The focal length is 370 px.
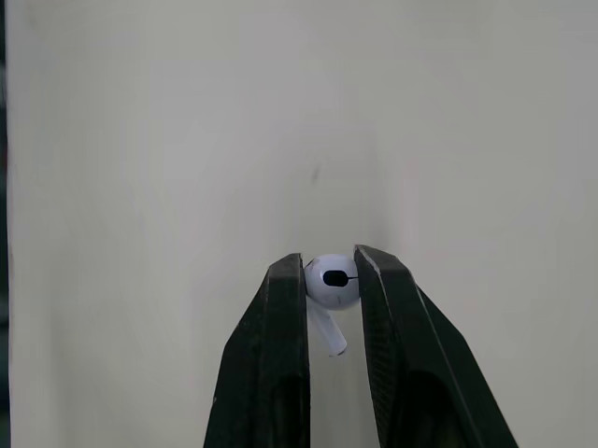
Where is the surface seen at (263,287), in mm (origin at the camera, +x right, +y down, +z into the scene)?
(-8, 13, 80)

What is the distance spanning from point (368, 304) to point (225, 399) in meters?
0.037

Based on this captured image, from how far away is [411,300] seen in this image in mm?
71

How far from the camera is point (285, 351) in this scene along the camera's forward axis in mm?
63

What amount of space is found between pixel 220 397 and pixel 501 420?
4.4cm

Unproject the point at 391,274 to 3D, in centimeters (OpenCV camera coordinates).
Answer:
(1.9, 1.0, 7.7)

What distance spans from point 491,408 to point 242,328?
0.147 feet

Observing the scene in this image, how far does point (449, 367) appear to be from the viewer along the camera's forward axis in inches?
2.38

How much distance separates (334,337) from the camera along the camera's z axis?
109mm

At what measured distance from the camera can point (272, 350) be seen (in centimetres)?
6.4

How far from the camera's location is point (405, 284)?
0.244 ft

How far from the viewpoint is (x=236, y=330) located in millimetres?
72

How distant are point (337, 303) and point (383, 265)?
0.061 ft

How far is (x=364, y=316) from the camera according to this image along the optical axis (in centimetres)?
8.5

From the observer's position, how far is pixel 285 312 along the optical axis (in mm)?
70

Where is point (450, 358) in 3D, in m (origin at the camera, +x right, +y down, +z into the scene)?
(0.026, 0.023, 0.062)
